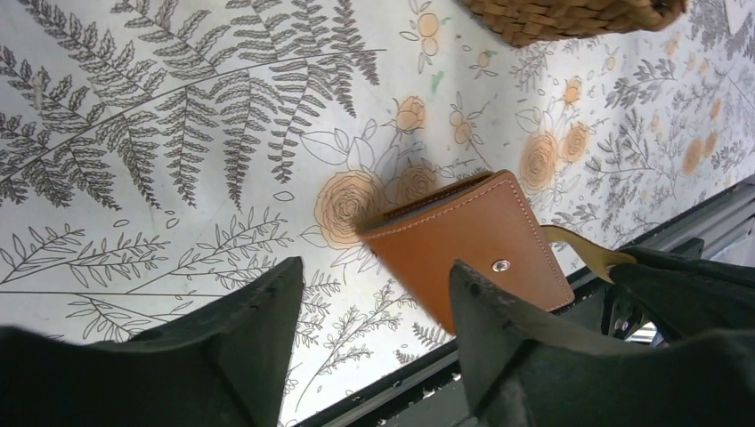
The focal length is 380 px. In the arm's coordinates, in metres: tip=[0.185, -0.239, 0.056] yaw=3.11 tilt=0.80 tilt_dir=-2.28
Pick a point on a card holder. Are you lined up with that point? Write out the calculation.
Card holder: at (476, 240)
Spot straight below the gripper: (322, 233)
Error right in the picture ≈ 0.056 m
Error up in the picture ≈ 0.000 m
Picture right, in the arm's axes = (cos(yaw), sin(yaw)) = (cos(3.11), sin(3.11)) = (-1.000, 0.032)
Picture up, in the arm's axes = (-sin(yaw), cos(yaw)) = (-0.032, -1.000)
Move = error right * picture right + error up * picture up = 0.056 * (-1.000, 0.032) + 0.000 * (-0.032, -1.000) = (-0.056, 0.002) m
Target = tip + move = (0.185, -0.239) + (-0.056, 0.002) = (0.129, -0.237) m
Length of the move = sqrt((-0.056)^2 + 0.002^2) = 0.056 m
Lined up (within 0.02 m)? 0.056 >= 0.02, so no
